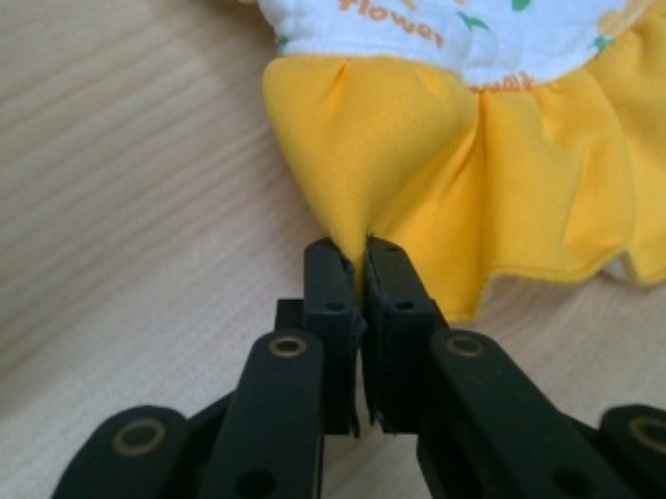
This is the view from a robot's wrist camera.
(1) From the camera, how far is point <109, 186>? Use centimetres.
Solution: I'd estimate 12.6 cm.
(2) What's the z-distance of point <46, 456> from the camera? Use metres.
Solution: Estimated at 0.099 m.
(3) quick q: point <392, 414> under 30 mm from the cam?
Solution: No
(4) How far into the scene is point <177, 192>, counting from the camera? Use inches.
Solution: 5.1 in or so.
